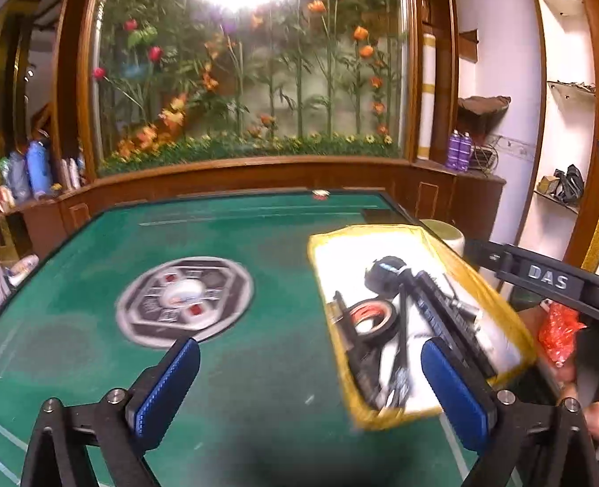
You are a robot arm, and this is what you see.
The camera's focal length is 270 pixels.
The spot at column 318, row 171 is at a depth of 133 centimetres.
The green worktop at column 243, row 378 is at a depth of 22 centimetres.
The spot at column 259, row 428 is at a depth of 18 centimetres.
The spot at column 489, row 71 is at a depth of 115 centimetres.
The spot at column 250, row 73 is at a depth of 115 centimetres.
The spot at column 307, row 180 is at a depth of 135 centimetres.
